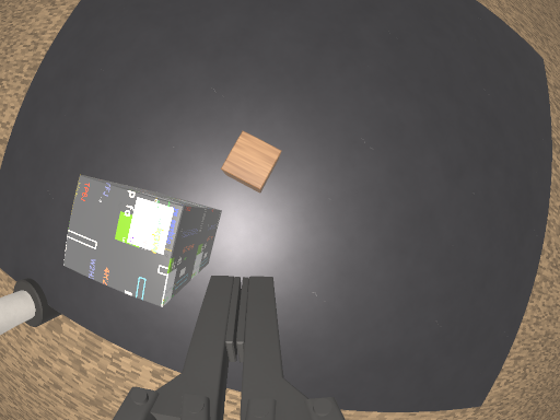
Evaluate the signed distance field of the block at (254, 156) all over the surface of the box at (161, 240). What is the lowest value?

approx. 4.5 cm

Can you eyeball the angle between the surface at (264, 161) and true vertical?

approx. 90°

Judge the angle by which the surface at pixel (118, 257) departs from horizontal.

approx. 0°

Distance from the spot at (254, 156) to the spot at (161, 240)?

approx. 16.8 cm

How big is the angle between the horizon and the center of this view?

approx. 86°

